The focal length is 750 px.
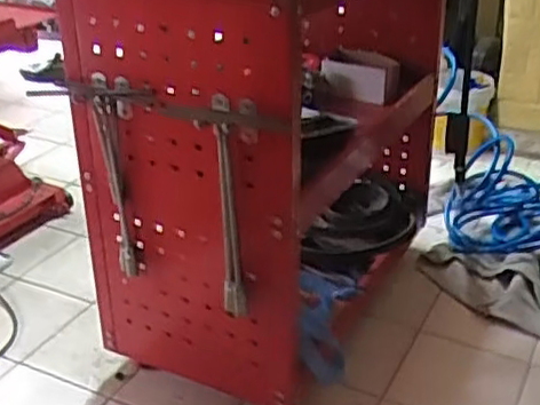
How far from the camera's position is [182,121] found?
38.51 inches

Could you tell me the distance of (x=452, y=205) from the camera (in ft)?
6.01

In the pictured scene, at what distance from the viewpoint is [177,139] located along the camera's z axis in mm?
1016

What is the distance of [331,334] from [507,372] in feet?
1.20

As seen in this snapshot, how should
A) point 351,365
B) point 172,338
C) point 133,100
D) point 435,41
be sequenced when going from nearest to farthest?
point 133,100 < point 172,338 < point 351,365 < point 435,41

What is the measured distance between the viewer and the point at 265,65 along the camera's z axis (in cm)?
97.5

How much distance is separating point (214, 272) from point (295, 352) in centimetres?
17.9

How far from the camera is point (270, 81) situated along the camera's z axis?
1.00 meters

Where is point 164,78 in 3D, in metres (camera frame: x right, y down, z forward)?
(-0.145, -0.171, 1.019)

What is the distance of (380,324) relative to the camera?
1462mm

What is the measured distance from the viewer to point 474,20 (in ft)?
7.22

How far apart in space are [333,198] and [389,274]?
0.34 m

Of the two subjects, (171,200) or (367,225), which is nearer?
(171,200)

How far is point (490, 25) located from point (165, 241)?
181.5 cm

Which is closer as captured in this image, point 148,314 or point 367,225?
point 148,314

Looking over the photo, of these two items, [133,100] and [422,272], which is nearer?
[133,100]

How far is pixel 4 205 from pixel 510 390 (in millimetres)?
1153

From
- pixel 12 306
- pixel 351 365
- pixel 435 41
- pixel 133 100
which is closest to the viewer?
pixel 133 100

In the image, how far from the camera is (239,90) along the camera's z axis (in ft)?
3.38

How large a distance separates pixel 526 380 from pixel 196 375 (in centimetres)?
58.9

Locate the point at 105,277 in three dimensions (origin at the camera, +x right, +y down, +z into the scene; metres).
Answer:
(-0.273, 0.124, 1.245)

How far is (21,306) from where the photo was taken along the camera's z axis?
1524mm

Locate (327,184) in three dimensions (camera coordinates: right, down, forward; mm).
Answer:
(92, -28, 1194)
